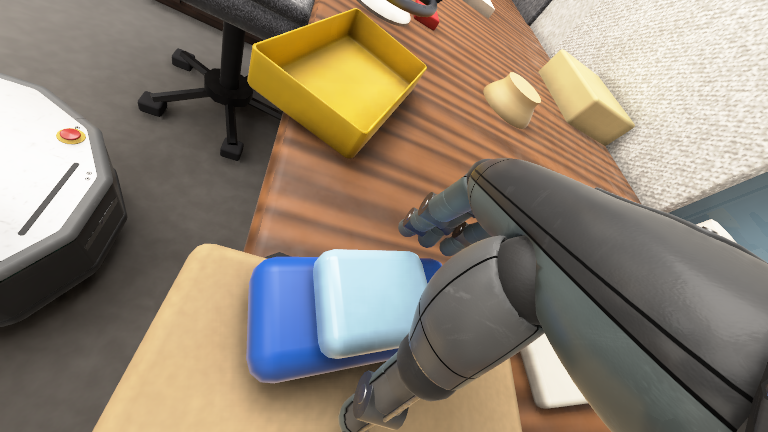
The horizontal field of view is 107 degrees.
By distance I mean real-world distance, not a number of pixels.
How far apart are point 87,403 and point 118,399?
81.8 centimetres

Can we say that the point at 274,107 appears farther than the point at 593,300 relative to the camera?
Yes

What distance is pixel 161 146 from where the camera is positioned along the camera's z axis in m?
1.02

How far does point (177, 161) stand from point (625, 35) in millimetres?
1604

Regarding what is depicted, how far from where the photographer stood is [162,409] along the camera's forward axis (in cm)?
13.9

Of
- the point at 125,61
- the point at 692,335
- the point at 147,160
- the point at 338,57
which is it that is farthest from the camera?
the point at 125,61

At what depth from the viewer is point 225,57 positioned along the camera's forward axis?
1.04m

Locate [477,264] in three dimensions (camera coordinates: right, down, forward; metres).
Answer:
(0.028, 0.015, 0.086)

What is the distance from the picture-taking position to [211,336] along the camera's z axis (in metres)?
0.16

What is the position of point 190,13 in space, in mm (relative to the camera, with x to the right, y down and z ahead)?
(-935, -979, 1380)

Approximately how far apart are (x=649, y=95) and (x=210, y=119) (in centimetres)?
153.5

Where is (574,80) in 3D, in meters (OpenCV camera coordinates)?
(0.575, -0.409, 0.862)

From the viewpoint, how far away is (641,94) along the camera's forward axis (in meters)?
0.87

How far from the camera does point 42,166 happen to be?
0.61 metres

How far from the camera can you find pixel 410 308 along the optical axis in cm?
17.1

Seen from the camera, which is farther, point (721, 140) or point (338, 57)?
point (721, 140)

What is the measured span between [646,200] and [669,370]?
1.01 m

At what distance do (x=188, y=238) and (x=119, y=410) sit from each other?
926 millimetres

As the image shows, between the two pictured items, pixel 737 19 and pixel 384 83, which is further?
pixel 737 19

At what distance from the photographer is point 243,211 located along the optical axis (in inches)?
41.03

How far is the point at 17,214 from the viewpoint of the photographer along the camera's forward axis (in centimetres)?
55.2

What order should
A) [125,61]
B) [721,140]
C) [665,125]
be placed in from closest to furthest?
[721,140] < [665,125] < [125,61]

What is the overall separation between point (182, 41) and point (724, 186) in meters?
1.98
